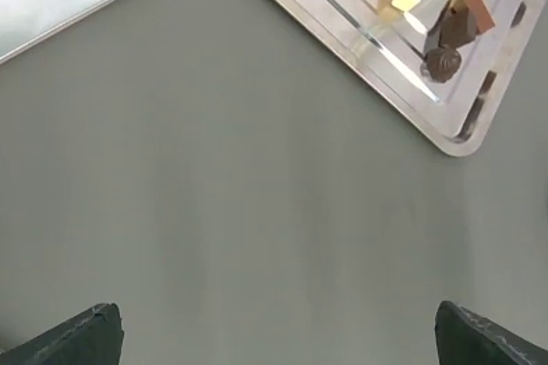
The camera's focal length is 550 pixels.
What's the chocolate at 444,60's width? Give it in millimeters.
Approximately 30 mm.
